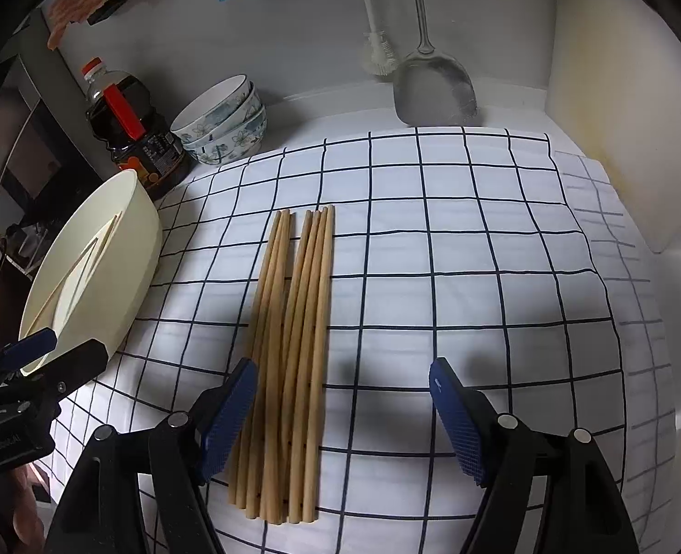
Input: Which one's nearer, the point at <381, 492> or the point at <134, 217>?
Output: The point at <381, 492>.
Input: Is the camera more than 50 cm away from the point at <521, 125>?
Output: No.
Input: Which is farther away in this picture, the point at <141, 276> or the point at <204, 360>?
Output: The point at <141, 276>.
Input: How far away from the viewer does the point at <256, 326> sit?
Output: 19.3 cm.
Input: Any idea how far the point at <141, 276> is from the point at <521, 125>?
Output: 47.4 cm.
Input: What distance separates the point at <289, 263> from the camera?
Output: 21.9 cm.
